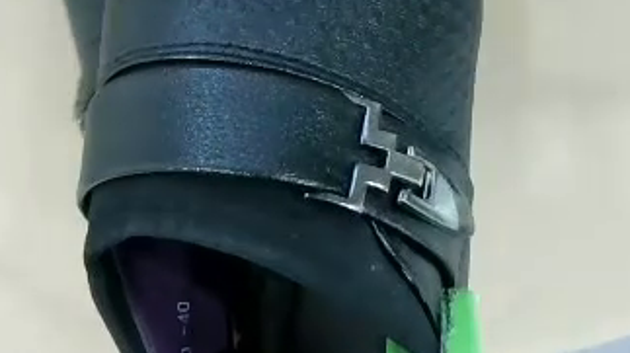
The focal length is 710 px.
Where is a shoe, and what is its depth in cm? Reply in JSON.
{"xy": [277, 186], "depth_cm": 11.4}
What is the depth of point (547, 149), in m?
0.353
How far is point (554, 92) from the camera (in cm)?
34.5
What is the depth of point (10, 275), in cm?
40.7
